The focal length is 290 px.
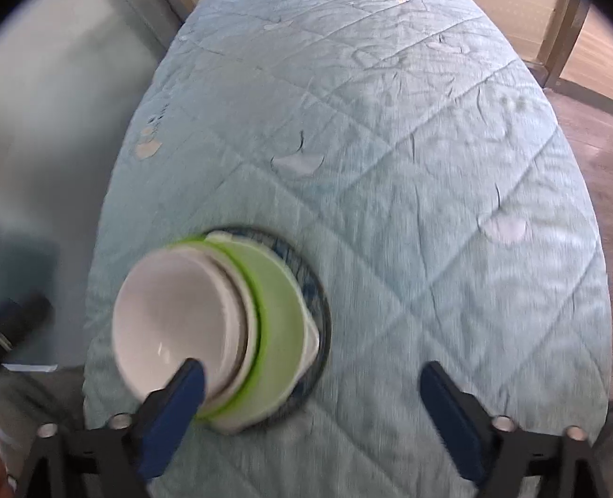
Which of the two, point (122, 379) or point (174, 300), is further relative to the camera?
point (122, 379)

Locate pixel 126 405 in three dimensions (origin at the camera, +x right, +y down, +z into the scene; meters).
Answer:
(-0.201, 0.165, 0.239)

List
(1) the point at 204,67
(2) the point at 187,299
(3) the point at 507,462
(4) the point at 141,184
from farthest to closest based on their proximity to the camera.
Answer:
1. (1) the point at 204,67
2. (4) the point at 141,184
3. (2) the point at 187,299
4. (3) the point at 507,462

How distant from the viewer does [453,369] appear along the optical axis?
7.52 inches

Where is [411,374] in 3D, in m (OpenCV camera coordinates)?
(0.082, 0.096, 0.197)

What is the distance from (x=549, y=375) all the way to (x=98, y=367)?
0.473m

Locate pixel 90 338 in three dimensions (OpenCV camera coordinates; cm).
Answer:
(-27.2, 10.3, 27.4)

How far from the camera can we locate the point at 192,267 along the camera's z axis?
161 millimetres

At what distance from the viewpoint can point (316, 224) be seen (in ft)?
0.825

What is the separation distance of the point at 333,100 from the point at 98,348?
39.6 centimetres

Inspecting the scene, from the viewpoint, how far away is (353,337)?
21.6cm

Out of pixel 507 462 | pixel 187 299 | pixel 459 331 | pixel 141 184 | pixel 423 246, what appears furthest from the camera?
pixel 141 184

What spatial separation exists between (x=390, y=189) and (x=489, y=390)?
7.55 inches

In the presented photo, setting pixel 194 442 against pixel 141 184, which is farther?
pixel 141 184

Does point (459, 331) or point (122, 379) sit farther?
point (122, 379)

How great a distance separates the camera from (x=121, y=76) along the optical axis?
67.6 cm

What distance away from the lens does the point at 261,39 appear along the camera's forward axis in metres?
0.364

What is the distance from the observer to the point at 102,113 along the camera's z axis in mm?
678

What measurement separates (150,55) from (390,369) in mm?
1088

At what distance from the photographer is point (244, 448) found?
0.204 m

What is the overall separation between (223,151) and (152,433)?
0.294 meters

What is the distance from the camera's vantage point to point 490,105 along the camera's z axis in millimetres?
251

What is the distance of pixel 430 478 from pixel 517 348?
0.130 meters
